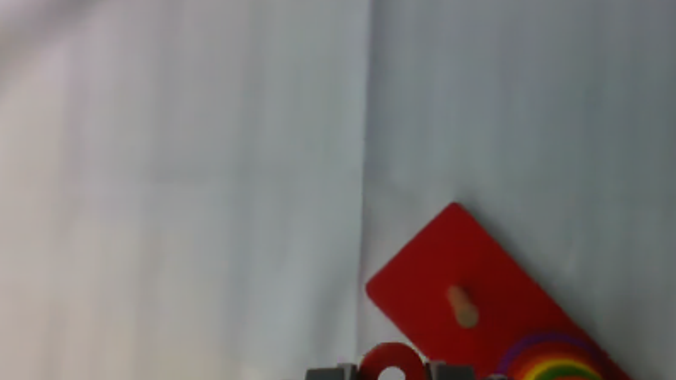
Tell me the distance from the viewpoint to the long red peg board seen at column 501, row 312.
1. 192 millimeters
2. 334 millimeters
2. 334 millimeters
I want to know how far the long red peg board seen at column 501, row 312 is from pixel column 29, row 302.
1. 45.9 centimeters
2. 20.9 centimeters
2. 20.9 centimeters
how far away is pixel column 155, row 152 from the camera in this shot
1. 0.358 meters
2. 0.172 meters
1. 0.358 meters
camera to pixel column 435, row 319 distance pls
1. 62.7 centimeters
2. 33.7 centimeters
2. 33.7 centimeters
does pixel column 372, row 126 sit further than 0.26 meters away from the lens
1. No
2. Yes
2. Yes
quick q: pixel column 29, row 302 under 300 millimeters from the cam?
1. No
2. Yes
1. No
